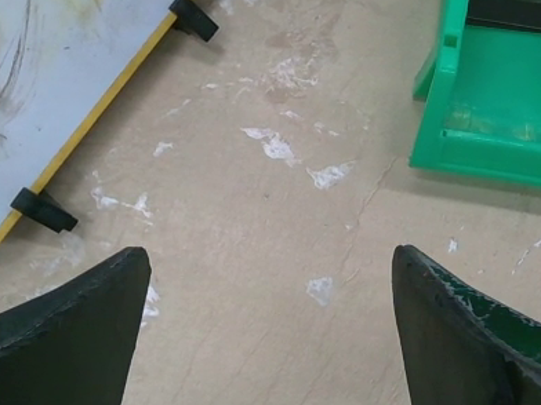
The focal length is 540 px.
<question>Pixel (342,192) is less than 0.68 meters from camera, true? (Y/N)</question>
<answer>Y</answer>
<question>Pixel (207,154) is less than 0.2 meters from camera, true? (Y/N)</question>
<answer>N</answer>
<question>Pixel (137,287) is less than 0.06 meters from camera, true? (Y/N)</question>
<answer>N</answer>
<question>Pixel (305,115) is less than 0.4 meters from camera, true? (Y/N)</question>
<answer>Y</answer>
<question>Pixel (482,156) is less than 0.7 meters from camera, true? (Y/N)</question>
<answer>Y</answer>
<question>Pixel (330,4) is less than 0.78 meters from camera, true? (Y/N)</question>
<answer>Y</answer>
